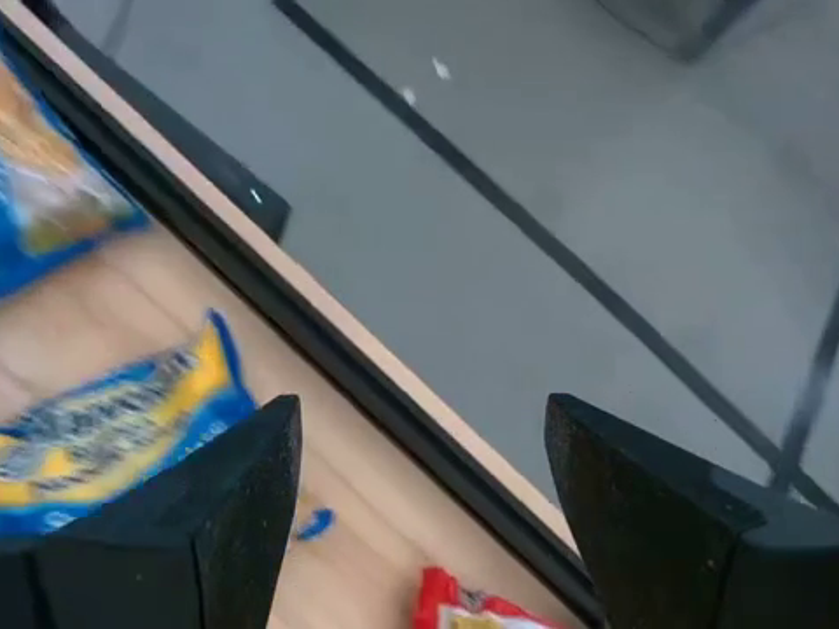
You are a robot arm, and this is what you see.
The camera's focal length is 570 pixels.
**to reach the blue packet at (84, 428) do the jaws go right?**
No

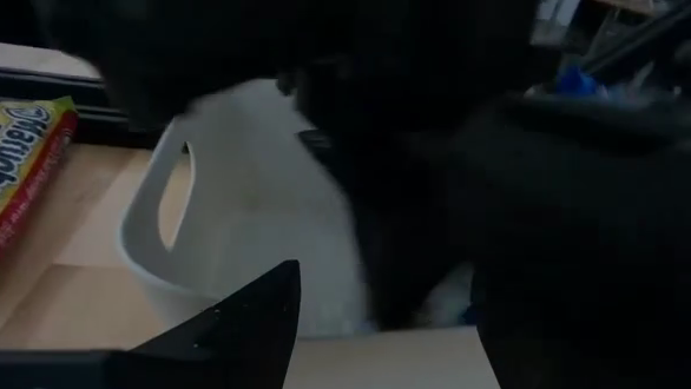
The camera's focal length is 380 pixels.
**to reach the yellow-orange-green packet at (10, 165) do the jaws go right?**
No

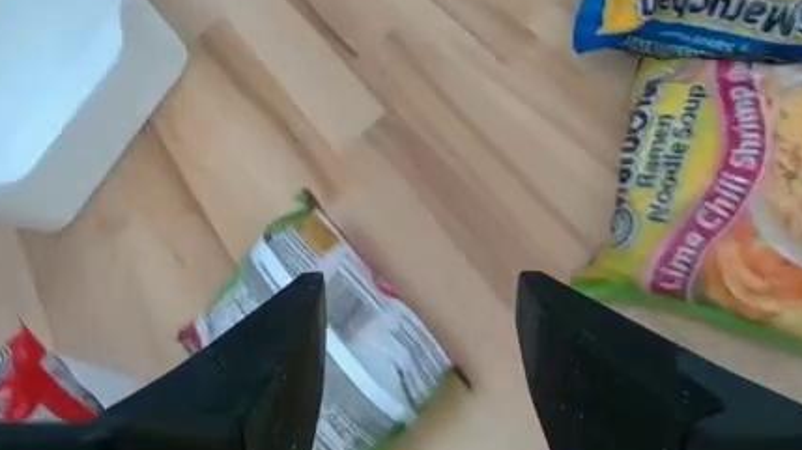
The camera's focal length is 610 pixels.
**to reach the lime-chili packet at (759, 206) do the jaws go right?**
Yes

